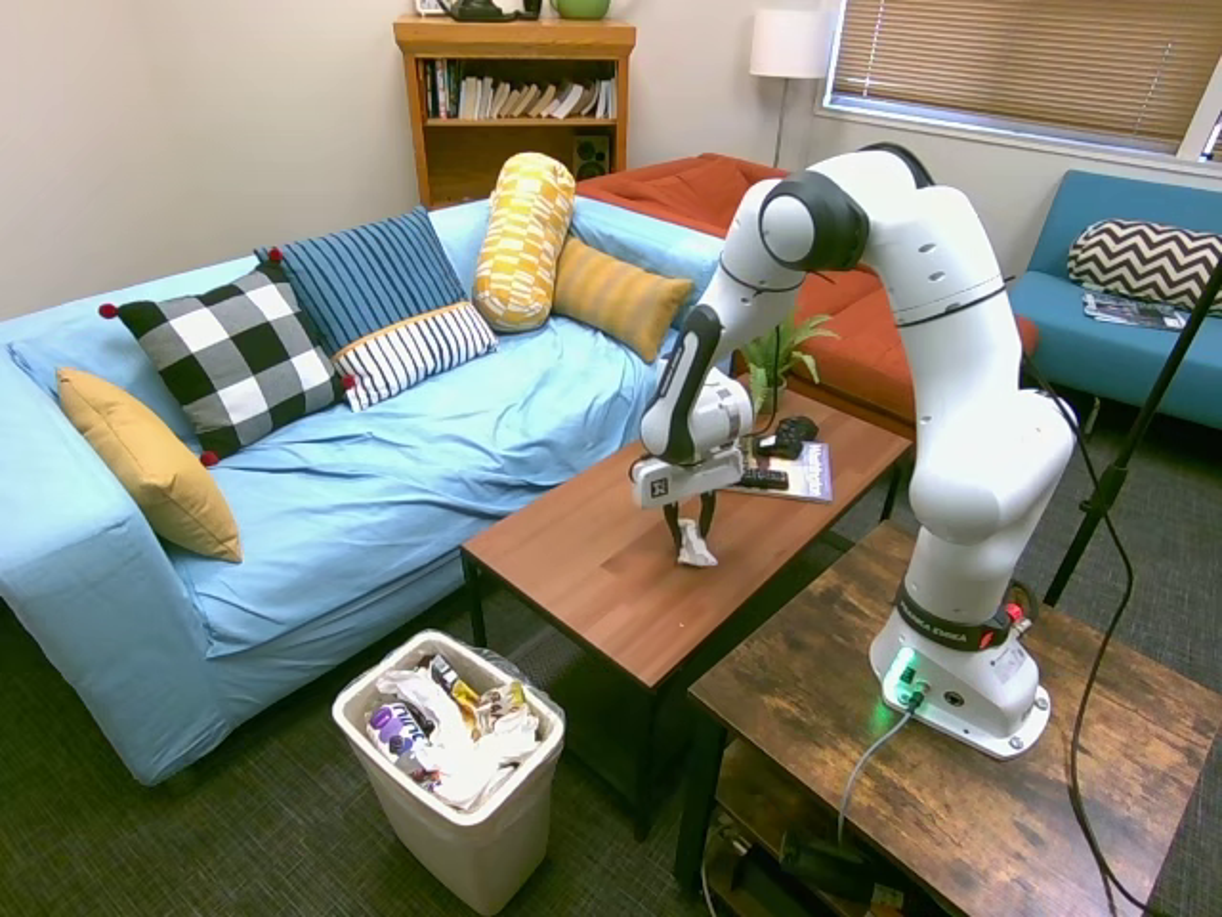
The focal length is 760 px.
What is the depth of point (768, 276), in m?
0.926
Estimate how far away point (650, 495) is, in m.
1.251
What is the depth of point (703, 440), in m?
1.089
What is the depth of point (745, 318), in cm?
96.4
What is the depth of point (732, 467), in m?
1.296
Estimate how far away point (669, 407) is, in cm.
106.3
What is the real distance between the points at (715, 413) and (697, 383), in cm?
9.6
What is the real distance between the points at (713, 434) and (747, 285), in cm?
23.7
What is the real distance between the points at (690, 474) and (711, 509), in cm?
8.9
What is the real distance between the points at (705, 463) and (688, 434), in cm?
21.4
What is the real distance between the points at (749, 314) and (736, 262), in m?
0.066
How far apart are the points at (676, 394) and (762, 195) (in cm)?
28.1
